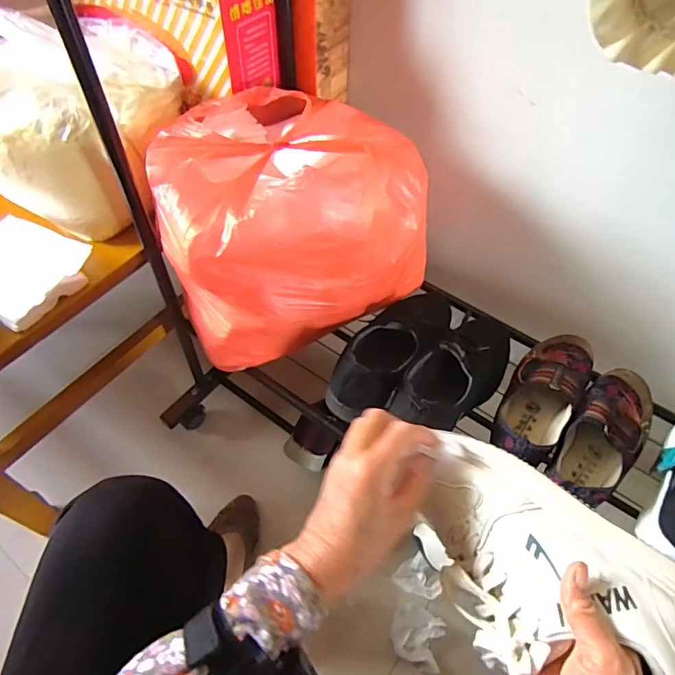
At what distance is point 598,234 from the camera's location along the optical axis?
725 millimetres

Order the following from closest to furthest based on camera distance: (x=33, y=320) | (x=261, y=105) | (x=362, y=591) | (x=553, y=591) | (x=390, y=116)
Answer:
(x=553, y=591) → (x=33, y=320) → (x=261, y=105) → (x=390, y=116) → (x=362, y=591)

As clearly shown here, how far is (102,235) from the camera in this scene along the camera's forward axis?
62.8 cm

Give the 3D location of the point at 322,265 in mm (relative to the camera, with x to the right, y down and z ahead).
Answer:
(-17, -81, 538)

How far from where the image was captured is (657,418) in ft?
2.193

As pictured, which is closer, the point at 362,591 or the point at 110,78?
the point at 110,78

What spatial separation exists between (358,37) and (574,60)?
12.01 inches

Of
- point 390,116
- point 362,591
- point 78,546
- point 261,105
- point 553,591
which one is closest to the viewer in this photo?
point 553,591

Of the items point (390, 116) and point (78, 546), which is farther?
point (390, 116)

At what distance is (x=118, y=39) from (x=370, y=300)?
50.7 cm

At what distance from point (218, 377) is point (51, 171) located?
1.538ft

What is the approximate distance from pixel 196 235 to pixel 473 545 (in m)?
0.381

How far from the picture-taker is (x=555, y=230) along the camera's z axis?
75.4 centimetres

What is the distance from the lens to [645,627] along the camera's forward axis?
0.945 feet

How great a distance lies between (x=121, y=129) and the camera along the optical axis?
569 millimetres

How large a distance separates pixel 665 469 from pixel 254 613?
538 mm

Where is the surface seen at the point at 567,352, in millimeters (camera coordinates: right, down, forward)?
(320, 21, 667)

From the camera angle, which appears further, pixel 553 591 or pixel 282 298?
pixel 282 298

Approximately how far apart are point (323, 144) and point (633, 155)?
15.70 inches

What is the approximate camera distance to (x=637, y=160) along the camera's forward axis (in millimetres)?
614

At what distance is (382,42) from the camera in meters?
0.684

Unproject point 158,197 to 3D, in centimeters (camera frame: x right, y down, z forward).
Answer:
(-19.5, -15.2, 52.1)

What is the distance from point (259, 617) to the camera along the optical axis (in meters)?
0.292
